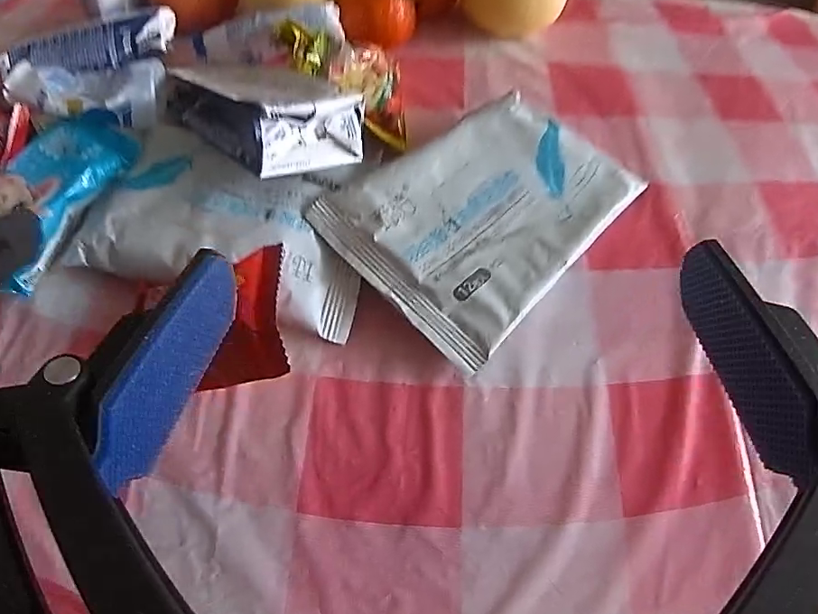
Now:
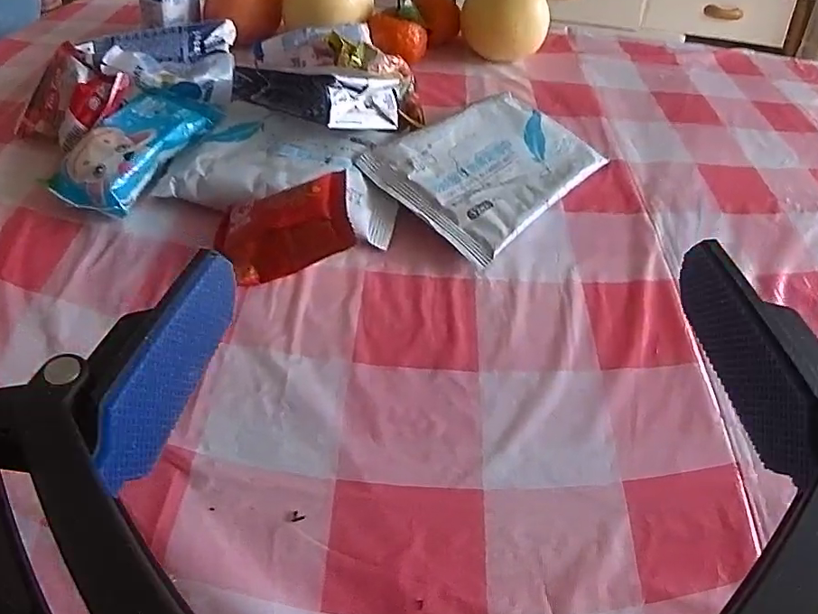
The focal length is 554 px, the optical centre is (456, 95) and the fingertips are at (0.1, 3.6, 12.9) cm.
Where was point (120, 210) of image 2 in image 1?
[20, 289]
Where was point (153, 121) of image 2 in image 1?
[59, 164]
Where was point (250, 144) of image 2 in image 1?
[173, 191]
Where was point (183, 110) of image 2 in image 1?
[95, 147]
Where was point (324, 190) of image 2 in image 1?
[250, 281]
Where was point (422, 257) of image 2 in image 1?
[395, 353]
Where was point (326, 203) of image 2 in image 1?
[252, 304]
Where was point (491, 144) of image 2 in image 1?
[491, 178]
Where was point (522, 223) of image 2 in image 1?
[530, 299]
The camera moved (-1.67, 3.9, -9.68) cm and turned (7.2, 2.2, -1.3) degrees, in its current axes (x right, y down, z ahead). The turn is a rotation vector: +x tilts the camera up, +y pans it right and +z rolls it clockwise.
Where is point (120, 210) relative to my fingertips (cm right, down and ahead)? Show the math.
Match in image 1: (20, 289)
Lens distortion: too large to triangulate
Estimated depth ≈ 24.8 cm
Right of the camera ≈ -17.6 cm
Down from the camera ≈ 6.1 cm
Offset = (right, down, depth) - fingertips = (-17.6, 6.1, 24.8) - (0.1, 3.6, 12.9) = (-17.7, 2.5, 11.9) cm
Between the fingers? no
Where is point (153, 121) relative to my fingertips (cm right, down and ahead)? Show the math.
Match in image 1: (59, 164)
Lens distortion: too large to triangulate
Estimated depth ≈ 29.7 cm
Right of the camera ≈ -18.1 cm
Down from the camera ≈ 1.6 cm
Offset = (right, down, depth) - fingertips = (-18.1, 1.6, 29.7) - (0.1, 3.6, 12.9) = (-18.2, -2.0, 16.8) cm
Between the fingers? no
